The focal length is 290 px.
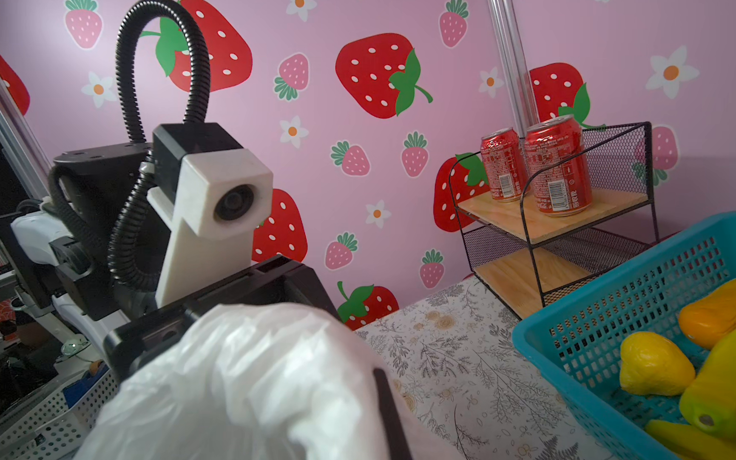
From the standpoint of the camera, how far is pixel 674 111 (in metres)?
0.41

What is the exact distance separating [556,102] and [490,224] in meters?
0.34

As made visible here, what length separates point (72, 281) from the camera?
0.674 feet

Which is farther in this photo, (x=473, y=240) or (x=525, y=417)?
(x=473, y=240)

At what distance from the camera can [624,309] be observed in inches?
13.28

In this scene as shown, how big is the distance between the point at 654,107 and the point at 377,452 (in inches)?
24.32

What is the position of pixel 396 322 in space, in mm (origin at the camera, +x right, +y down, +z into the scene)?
(63, 186, 623)

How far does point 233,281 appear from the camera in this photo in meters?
0.16

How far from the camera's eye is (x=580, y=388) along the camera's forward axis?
0.778ft

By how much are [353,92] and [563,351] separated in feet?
1.90

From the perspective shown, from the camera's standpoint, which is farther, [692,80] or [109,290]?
[692,80]

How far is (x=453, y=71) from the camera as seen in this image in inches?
25.66

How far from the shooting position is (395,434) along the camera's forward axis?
6.7cm

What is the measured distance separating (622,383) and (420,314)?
341 mm

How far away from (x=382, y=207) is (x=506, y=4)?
1.635 ft

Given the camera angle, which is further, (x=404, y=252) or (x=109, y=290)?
(x=404, y=252)

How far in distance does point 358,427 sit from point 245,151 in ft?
0.36

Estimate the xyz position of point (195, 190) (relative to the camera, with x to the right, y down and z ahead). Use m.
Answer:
(-0.066, -0.014, 0.110)

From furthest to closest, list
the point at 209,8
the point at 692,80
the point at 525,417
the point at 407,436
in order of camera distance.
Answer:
1. the point at 209,8
2. the point at 692,80
3. the point at 525,417
4. the point at 407,436

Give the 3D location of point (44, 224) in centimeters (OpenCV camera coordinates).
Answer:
(-31.8, -0.6, 28.4)

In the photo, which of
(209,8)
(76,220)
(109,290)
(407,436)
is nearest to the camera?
(407,436)

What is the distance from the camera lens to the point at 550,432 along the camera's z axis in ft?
1.04

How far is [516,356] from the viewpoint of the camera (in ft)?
1.39
